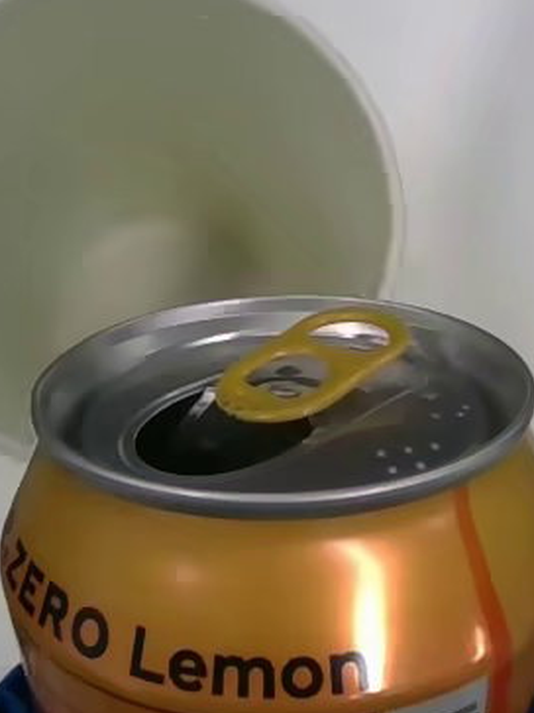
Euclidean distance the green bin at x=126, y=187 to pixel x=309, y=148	13.5 cm
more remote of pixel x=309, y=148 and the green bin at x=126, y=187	the green bin at x=126, y=187
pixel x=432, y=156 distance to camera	58.3 cm
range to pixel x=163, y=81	37.4 cm
